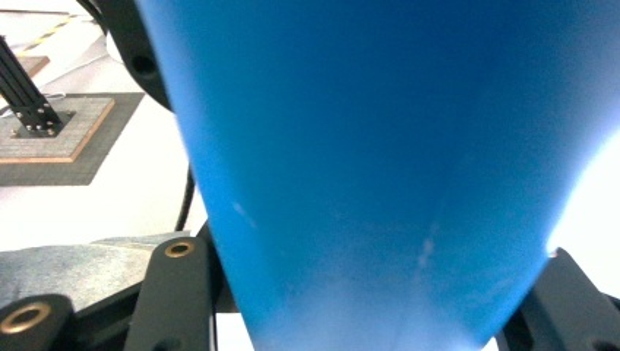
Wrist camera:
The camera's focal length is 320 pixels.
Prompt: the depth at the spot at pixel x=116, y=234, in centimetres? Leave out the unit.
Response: 93.9

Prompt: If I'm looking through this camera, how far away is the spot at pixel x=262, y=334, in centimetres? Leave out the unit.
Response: 7.9

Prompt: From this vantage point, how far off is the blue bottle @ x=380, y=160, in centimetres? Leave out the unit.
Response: 4.2

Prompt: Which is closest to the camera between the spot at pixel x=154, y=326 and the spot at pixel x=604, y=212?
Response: spot at pixel x=154, y=326

